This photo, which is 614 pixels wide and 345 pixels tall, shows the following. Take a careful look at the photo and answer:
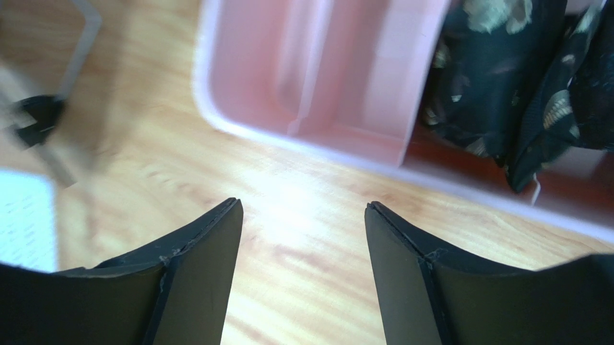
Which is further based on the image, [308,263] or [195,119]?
[195,119]

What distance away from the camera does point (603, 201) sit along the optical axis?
19.0 cm

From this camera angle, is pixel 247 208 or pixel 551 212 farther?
pixel 247 208

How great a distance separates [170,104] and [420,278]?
0.944 feet

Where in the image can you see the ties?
[497,72]

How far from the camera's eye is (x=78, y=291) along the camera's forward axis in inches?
1.83

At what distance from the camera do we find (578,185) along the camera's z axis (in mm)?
193

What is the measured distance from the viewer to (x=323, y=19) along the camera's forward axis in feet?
0.767

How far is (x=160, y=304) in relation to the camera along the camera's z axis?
7.0 cm

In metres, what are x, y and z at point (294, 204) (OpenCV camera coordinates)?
(-0.008, 0.029, 0.266)

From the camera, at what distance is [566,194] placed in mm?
196

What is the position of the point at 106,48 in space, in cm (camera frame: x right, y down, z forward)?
(-20.5, -12.8, 32.0)

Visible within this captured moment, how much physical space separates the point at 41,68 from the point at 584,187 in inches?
20.79

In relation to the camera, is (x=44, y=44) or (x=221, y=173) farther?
(x=44, y=44)

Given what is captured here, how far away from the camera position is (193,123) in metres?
0.293

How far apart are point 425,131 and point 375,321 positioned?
6.27 inches

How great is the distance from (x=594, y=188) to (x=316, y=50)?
0.672 ft

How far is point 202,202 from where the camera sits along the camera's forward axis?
0.302 metres
